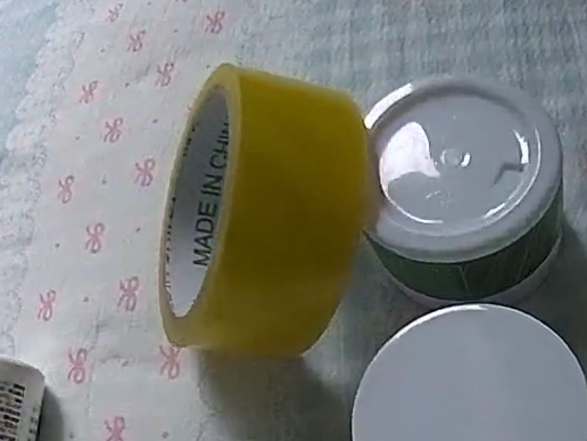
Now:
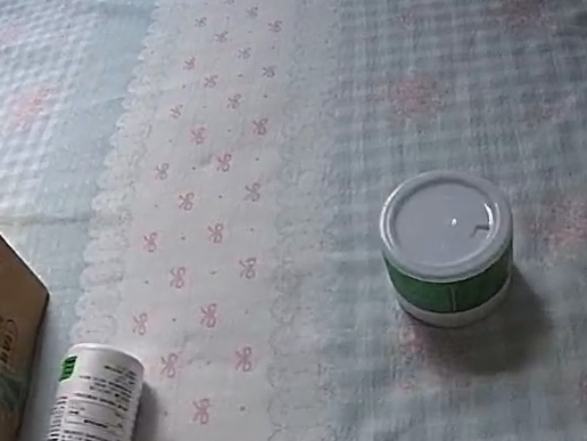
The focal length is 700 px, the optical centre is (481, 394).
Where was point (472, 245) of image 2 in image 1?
[497, 196]
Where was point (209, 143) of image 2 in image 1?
[149, 49]
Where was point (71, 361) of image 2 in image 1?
out of view
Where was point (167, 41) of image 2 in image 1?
out of view
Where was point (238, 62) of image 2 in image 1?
out of view
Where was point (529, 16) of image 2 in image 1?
out of view
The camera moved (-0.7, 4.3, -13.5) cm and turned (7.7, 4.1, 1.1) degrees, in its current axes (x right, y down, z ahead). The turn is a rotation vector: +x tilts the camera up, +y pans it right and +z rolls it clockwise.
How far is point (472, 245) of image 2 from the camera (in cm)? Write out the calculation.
Same point in image 1: (497, 196)
Lens distortion: small
With the camera's turn undone = (497, 196) rotated by (-7.7, -4.1, -1.1) degrees = (444, 295)
Disparity in y = 295 - 245 = 50 px
Pixels from centre = 295 - 394 = -99 px
Depth = (focal length * move down - pixels from centre * move ahead) / disparity = (700 * 4.3 - (-99) * (-13.5)) / 50 = (3010 - 1336.5) / 50 = 1673.5 / 50 = 33.5 cm
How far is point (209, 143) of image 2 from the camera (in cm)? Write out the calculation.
Same point in image 1: (149, 49)
Lens distortion: too large to triangulate
Estimated depth: about 44.9 cm
